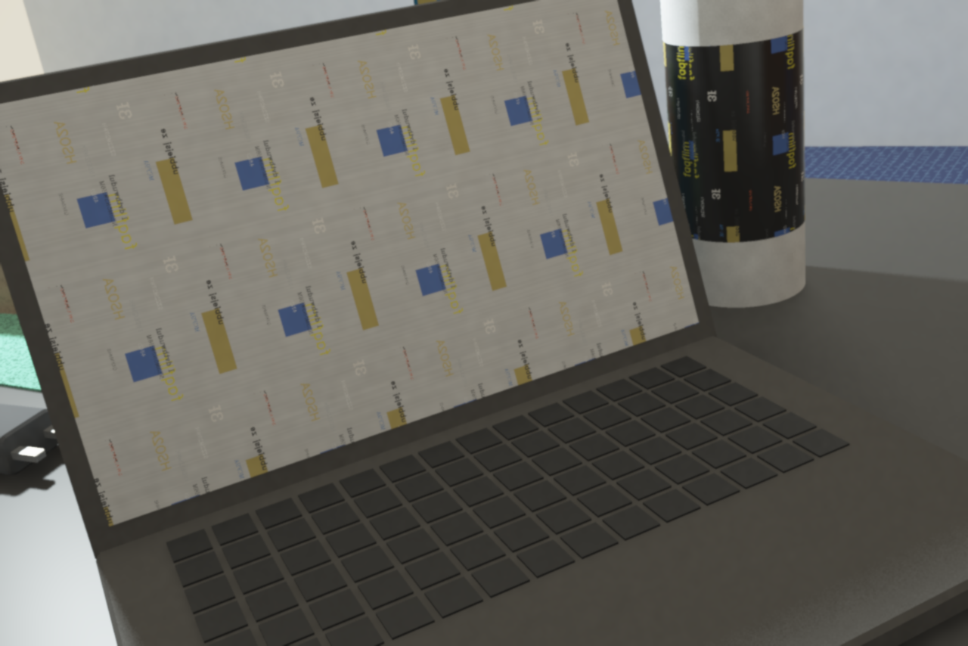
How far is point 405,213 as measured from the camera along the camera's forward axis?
0.479 m

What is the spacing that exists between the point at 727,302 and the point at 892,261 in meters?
0.117

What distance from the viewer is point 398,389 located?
47.7 cm

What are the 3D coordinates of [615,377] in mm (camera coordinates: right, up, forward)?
(65, -27, 514)

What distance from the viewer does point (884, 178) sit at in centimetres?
352.8

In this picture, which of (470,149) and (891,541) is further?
(470,149)

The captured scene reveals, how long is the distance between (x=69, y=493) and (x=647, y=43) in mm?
3925

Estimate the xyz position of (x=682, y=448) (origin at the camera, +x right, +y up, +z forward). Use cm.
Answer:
(8.5, -5.4, 44.4)

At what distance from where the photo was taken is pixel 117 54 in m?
5.501

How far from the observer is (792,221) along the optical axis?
588 mm

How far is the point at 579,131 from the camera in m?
0.514

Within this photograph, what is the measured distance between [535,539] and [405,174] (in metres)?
0.182

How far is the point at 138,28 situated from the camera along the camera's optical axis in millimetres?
5356

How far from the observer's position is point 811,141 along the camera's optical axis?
3.998 metres

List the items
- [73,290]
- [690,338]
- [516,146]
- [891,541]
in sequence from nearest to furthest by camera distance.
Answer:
[891,541]
[73,290]
[516,146]
[690,338]

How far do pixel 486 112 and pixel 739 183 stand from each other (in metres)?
0.161

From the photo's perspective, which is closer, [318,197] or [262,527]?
[262,527]
